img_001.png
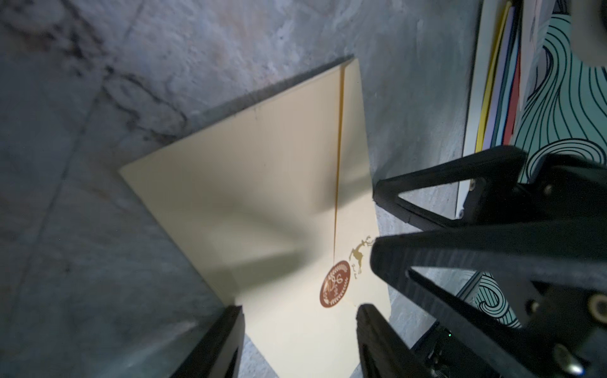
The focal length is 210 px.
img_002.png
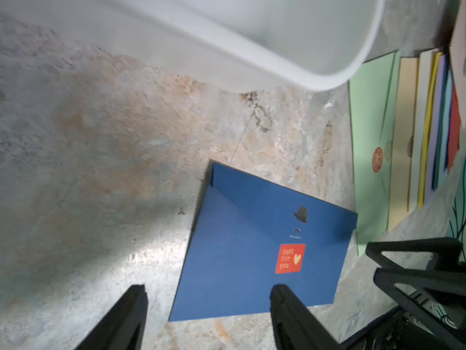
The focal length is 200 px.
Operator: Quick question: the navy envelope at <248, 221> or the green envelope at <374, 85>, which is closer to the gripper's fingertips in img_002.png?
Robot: the navy envelope
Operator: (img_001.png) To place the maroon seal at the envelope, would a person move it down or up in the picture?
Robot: up
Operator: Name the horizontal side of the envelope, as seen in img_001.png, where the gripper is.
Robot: right
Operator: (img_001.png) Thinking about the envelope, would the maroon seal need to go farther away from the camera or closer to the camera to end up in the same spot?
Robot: closer
